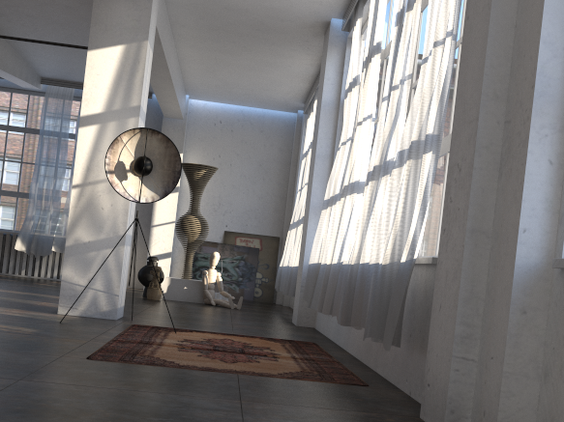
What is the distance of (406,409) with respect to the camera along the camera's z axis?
182 inches

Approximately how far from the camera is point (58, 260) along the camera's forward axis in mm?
17211

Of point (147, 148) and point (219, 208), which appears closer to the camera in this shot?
point (147, 148)

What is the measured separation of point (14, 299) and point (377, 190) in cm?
545

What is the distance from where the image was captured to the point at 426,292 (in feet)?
16.9

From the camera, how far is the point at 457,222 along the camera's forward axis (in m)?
4.16

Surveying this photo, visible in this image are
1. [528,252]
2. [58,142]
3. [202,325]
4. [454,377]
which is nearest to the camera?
[528,252]

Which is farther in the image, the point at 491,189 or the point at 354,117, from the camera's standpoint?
the point at 354,117

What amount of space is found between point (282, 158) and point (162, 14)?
7.15 metres

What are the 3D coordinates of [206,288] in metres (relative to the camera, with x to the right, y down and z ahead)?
(-1.23, 1.27, 14.08)

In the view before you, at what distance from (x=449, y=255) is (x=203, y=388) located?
152 centimetres

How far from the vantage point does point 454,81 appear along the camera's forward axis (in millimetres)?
5608

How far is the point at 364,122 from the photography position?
8310mm

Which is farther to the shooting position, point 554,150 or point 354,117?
point 354,117

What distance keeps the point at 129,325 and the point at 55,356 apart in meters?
2.89

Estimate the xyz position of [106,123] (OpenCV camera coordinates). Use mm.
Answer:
(-1775, -886, 8907)

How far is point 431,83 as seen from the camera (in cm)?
543

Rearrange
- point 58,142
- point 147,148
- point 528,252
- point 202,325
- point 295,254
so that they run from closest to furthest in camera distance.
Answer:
point 528,252 < point 147,148 < point 202,325 < point 295,254 < point 58,142

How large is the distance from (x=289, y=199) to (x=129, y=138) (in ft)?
30.6

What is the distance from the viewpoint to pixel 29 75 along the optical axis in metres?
16.5

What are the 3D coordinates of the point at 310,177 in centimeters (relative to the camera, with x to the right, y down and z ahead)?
(38, -45, 1157)

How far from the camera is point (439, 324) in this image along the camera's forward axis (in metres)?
4.24

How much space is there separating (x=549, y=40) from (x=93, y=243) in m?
6.08
